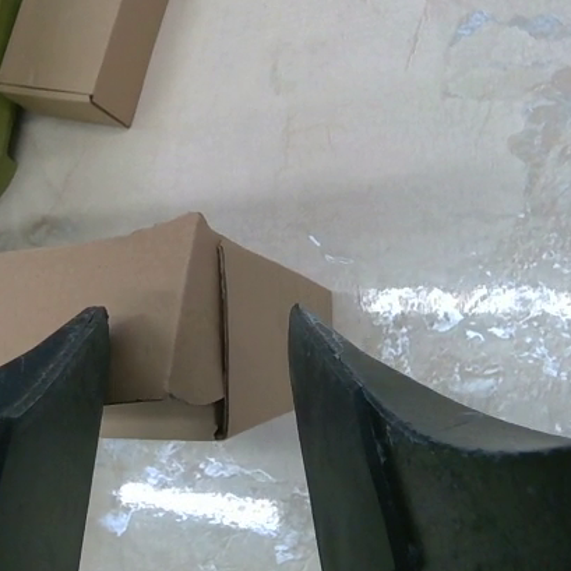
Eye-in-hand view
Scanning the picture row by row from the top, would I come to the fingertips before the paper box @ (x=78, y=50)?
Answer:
no
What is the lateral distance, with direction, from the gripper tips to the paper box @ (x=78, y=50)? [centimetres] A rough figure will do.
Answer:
left by 9 centimetres
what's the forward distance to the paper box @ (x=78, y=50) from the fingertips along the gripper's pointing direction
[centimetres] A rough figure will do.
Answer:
about 27 centimetres
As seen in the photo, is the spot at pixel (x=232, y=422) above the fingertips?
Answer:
no
